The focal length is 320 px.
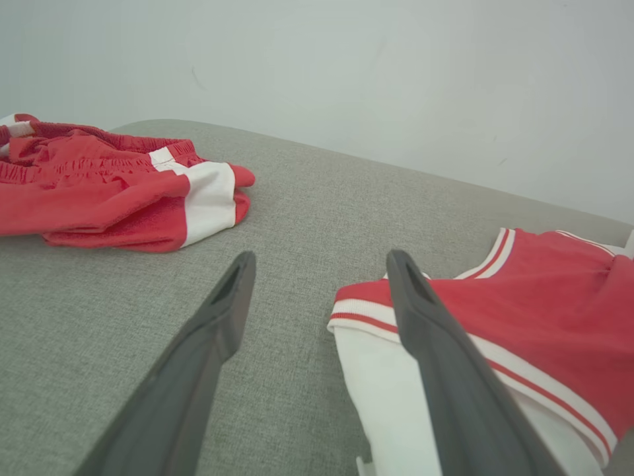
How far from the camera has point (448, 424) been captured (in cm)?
6.1

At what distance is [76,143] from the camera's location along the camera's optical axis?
294mm

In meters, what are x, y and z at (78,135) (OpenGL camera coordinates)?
(-0.232, 0.100, -0.308)

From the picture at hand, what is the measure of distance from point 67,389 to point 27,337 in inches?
1.74

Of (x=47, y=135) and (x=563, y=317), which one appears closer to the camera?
(x=563, y=317)

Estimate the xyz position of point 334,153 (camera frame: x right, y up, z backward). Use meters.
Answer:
(0.023, 0.114, -0.438)

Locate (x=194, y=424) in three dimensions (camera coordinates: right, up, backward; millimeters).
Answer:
(-26, -40, -65)

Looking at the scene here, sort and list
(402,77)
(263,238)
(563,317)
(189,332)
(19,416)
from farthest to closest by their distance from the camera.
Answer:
(402,77), (263,238), (563,317), (19,416), (189,332)

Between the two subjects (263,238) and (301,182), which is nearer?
(263,238)

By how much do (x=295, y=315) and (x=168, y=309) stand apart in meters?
0.079

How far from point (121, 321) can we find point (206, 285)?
5.3 centimetres

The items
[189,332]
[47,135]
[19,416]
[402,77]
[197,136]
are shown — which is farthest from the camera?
[402,77]

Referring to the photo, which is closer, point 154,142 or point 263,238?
point 263,238

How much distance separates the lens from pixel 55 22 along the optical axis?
59.5 cm

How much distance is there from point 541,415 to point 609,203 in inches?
25.75

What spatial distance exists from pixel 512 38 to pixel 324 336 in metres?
0.569

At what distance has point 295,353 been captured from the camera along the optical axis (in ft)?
0.610

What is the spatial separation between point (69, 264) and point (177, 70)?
1.730 ft

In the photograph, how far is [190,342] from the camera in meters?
0.073

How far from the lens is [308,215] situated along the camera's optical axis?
292mm

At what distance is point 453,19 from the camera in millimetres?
502

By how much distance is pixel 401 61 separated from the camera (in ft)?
1.783

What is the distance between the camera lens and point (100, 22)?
1.921 ft
